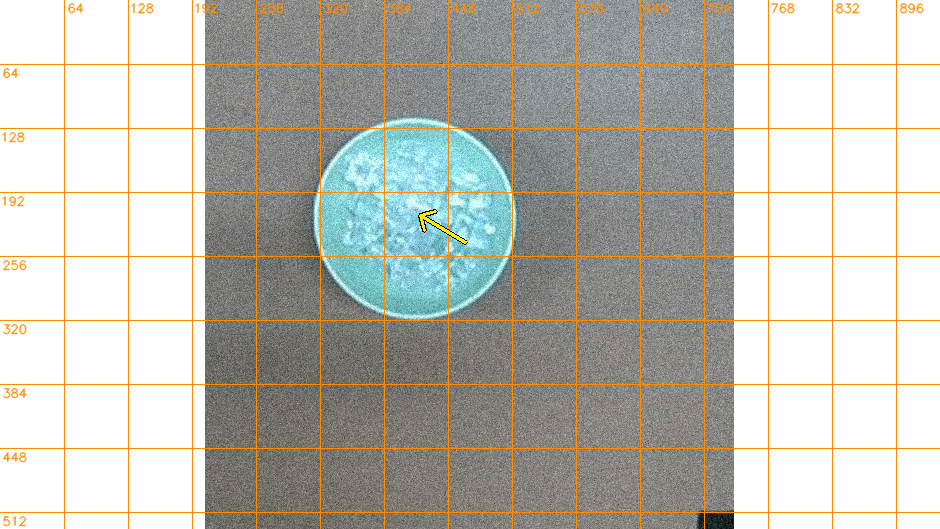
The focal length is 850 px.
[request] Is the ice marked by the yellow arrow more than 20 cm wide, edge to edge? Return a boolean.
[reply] false
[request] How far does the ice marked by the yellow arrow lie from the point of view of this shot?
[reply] 58.8 cm
